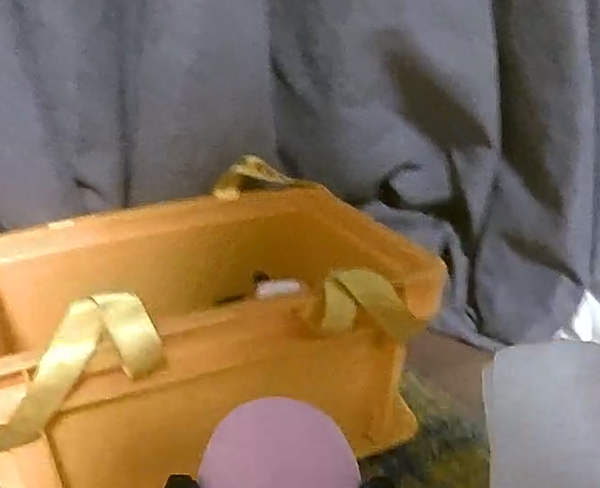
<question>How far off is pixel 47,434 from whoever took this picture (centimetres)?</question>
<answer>25.4 cm</answer>
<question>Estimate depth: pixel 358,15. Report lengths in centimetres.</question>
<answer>43.8 cm</answer>
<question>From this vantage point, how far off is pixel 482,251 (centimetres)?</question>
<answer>53.9 cm</answer>
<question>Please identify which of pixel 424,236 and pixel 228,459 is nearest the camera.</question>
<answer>Pixel 228,459</answer>
